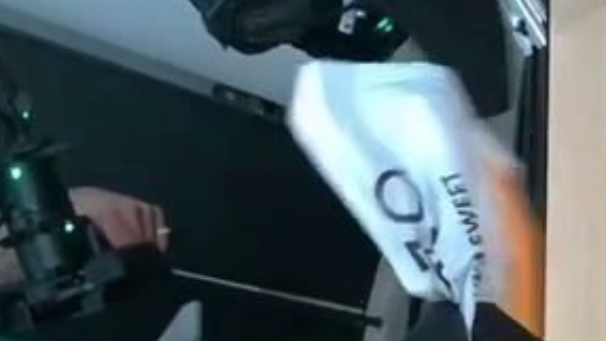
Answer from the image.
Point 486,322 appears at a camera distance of 91 millimeters.
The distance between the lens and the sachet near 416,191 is 111 millimeters.
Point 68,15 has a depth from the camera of 3077 millimeters.
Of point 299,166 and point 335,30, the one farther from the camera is point 299,166.
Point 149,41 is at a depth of 3239 millimeters.
